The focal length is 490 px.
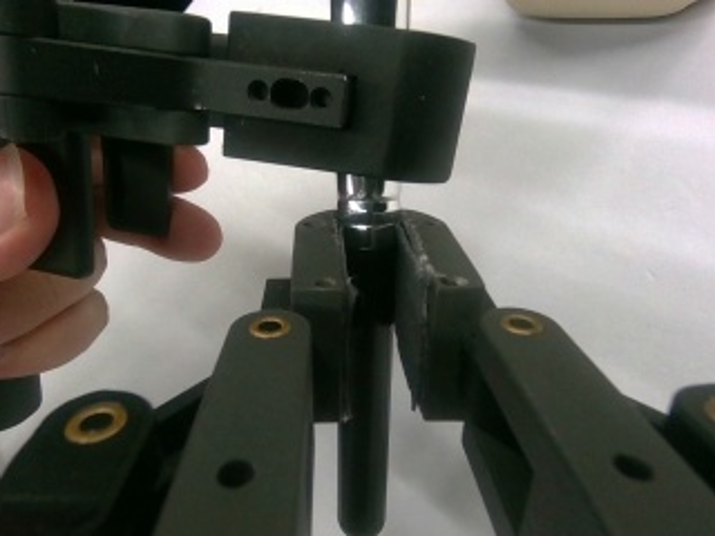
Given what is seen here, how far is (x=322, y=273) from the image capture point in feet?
0.255

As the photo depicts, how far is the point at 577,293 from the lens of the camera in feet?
0.475

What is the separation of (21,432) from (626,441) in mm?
275

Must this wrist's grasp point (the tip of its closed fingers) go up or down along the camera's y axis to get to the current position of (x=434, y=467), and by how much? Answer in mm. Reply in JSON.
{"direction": "down", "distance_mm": 51}

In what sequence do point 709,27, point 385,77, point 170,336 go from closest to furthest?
1. point 385,77
2. point 709,27
3. point 170,336

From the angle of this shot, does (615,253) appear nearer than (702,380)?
No

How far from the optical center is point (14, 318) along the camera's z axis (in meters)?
0.122

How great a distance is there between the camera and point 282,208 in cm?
22.5

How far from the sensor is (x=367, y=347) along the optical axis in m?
0.093

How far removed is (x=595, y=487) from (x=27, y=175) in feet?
0.357

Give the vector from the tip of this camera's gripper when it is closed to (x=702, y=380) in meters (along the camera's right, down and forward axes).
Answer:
(0.081, 0.021, 0.009)

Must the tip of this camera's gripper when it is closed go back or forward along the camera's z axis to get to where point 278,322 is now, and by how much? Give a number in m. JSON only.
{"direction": "back", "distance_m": 0.040}

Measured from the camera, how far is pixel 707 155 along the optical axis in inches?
5.74

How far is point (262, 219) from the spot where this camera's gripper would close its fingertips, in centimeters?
12.8

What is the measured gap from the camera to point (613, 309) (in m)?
0.138

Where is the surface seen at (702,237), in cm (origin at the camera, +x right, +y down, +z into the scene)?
(9.4, -0.8, 13.6)

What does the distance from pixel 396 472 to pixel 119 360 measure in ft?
0.508

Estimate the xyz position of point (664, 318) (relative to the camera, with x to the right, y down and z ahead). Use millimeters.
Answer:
(81, 13, 131)

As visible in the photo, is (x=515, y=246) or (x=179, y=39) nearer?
(x=179, y=39)

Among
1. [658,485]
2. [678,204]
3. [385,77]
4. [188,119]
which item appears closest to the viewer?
[658,485]

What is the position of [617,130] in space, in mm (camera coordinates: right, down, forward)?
(85, -45, 163)

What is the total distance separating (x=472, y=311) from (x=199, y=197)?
0.218 meters

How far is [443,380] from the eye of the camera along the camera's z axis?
0.260 ft

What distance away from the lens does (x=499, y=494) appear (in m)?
0.067

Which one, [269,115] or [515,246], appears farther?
[515,246]

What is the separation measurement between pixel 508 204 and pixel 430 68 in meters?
0.108

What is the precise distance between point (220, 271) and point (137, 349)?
5.6 cm
